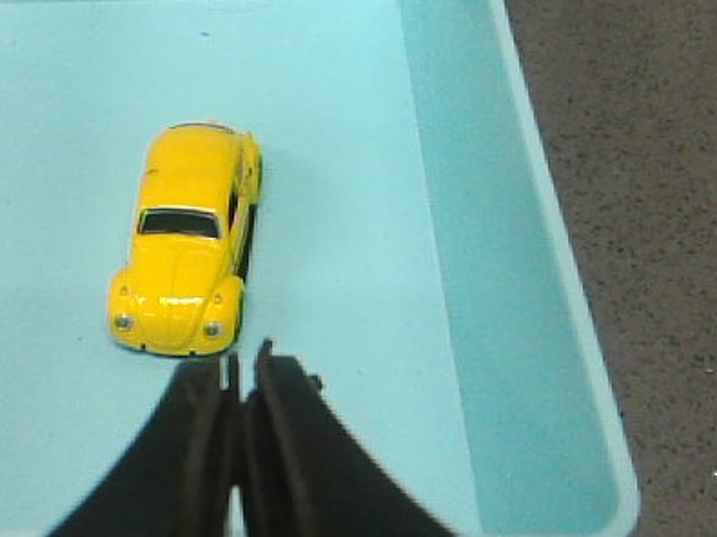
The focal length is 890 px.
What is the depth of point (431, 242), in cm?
35.0
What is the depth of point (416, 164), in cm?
37.5
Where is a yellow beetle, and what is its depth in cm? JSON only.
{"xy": [175, 300], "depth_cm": 30.4}
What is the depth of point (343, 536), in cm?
7.3
